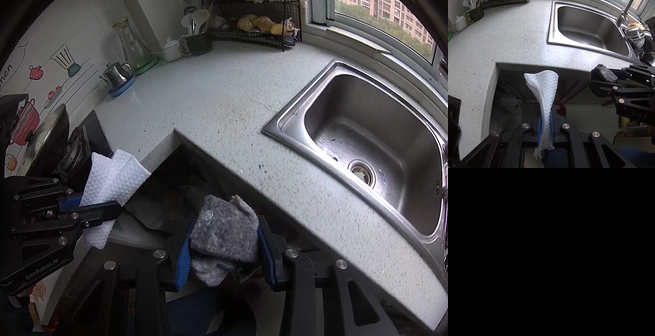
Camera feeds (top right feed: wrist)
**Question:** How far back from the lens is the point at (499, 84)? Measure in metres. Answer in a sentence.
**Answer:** Seen from the camera, the point at (499, 84) lies at a depth of 0.501m.

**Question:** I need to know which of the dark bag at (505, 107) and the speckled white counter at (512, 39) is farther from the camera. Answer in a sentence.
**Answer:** As for the dark bag at (505, 107) and the speckled white counter at (512, 39), the farther away is the dark bag.

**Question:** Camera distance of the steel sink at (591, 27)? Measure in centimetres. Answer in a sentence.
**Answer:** Along the camera's viewing axis, the steel sink at (591, 27) is 55.8cm out.

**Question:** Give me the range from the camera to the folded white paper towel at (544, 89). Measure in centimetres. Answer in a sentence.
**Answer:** The distance from the camera to the folded white paper towel at (544, 89) is 10.8cm.

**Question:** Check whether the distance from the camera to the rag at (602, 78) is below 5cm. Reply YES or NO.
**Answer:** NO.

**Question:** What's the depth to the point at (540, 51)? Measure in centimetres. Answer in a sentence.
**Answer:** The camera is separated from the point at (540, 51) by 27.7cm.

